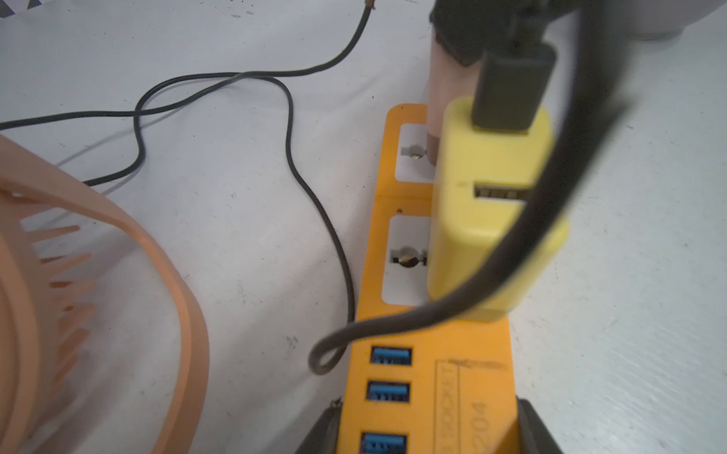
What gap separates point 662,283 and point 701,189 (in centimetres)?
6.9

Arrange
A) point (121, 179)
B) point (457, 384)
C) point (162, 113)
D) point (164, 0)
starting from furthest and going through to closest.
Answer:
point (164, 0), point (162, 113), point (121, 179), point (457, 384)

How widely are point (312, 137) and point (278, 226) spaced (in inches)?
2.54

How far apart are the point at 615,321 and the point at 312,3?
0.338m

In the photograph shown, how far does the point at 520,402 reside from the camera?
0.269ft

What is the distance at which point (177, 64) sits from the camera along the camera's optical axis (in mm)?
254

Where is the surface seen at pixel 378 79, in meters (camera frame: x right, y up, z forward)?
(0.012, 0.101, 0.221)

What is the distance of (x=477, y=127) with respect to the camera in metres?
0.080

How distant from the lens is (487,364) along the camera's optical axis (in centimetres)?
8.7

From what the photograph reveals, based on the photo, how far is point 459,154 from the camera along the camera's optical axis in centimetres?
7.6

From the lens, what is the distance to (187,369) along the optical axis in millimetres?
116

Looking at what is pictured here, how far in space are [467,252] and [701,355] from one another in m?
0.128

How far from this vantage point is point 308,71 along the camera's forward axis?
0.231m

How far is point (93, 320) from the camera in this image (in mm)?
144

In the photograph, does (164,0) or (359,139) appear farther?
(164,0)

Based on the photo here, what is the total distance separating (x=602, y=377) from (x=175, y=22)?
403 mm

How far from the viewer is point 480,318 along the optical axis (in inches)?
3.61

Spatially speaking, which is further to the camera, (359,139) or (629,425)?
(359,139)

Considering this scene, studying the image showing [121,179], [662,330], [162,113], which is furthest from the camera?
[162,113]

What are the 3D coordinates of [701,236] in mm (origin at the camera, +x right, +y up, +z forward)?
(168, -4, 135)

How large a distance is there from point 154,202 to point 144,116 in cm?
8.1

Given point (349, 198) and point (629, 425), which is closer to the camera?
point (629, 425)

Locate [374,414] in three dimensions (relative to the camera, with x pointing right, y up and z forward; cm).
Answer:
(0.3, -5.0, 8.3)
